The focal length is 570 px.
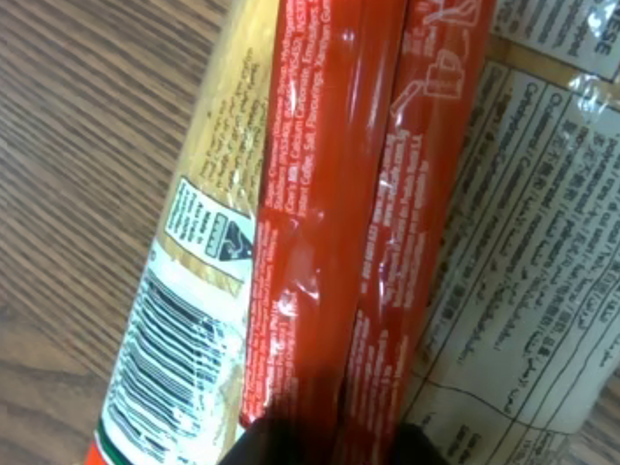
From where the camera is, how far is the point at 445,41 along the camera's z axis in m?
0.068

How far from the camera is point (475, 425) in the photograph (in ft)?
0.280

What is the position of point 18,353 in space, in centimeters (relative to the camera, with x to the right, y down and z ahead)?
(-8.2, 3.4, 16.4)

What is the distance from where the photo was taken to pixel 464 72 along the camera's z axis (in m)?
0.069

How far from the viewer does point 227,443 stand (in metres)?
0.101

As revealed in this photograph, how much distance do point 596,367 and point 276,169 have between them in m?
0.055

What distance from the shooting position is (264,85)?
9.0cm

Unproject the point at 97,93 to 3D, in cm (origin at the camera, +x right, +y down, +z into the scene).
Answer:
(-5.1, -3.3, 14.0)

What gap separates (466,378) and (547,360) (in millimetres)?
12

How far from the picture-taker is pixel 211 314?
100 millimetres

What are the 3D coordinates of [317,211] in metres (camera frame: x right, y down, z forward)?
(0.001, -0.003, 0.077)

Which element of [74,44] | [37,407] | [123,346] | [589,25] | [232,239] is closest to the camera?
[589,25]

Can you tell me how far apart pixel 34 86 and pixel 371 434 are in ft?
0.401

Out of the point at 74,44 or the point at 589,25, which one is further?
the point at 74,44

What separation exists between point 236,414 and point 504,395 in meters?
0.046

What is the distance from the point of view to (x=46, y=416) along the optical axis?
6.41 inches

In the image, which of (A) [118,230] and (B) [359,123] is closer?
(B) [359,123]

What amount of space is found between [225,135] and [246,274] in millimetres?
23

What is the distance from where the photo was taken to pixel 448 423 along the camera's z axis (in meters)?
0.086

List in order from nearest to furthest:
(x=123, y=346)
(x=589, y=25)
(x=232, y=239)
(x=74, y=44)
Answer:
1. (x=589, y=25)
2. (x=232, y=239)
3. (x=123, y=346)
4. (x=74, y=44)

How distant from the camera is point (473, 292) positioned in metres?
0.080

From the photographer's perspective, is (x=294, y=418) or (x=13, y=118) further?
(x=13, y=118)

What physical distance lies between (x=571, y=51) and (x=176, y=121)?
89mm
